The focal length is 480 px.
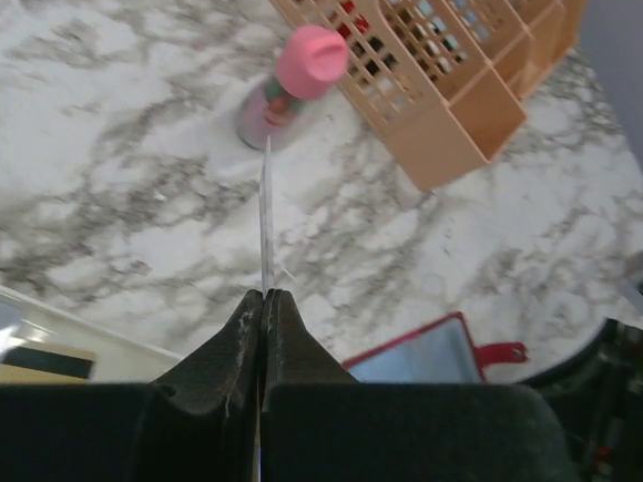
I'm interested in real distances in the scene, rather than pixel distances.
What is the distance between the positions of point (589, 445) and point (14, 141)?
475 mm

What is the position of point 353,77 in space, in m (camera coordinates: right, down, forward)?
(0.029, -0.156, 0.459)

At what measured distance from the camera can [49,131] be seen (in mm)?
340

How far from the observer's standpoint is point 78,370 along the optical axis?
0.32 metres

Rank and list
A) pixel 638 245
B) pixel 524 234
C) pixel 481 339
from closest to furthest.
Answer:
pixel 481 339, pixel 524 234, pixel 638 245

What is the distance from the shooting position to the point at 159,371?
34.0 centimetres

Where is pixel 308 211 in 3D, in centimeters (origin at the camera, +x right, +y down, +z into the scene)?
(-1.2, -2.7, 43.0)

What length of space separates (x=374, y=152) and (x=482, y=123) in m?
0.11

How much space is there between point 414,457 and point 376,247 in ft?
1.40

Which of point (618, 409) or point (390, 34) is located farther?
point (390, 34)

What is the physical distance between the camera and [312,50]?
1.001 ft

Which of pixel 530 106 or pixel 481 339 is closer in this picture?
pixel 481 339

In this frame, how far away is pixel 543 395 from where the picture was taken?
15.25 inches

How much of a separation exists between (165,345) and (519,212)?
416mm

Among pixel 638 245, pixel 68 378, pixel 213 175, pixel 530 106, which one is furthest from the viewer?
pixel 638 245

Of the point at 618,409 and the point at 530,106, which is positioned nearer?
the point at 618,409

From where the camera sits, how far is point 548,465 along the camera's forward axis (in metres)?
0.03

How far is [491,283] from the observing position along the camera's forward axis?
1.696ft

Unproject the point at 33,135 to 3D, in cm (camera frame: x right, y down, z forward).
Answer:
(-20.9, -7.6, 33.4)

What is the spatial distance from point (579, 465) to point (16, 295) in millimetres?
428

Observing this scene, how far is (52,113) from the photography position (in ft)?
1.13

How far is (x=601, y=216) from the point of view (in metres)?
0.63

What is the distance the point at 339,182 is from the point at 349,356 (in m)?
0.16
